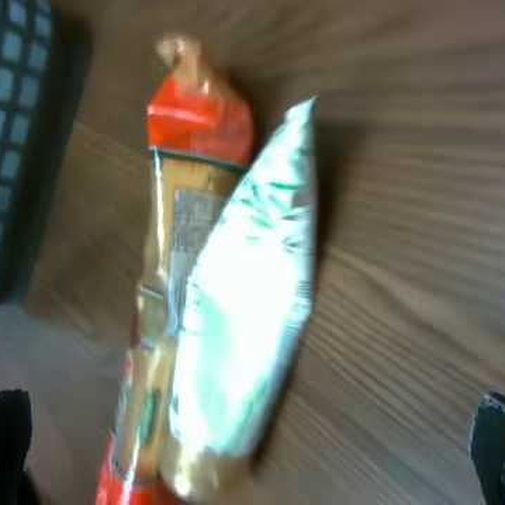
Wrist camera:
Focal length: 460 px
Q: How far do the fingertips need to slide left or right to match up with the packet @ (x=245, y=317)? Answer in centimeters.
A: left by 0.3 centimeters
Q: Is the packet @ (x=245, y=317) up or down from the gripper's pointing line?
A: down
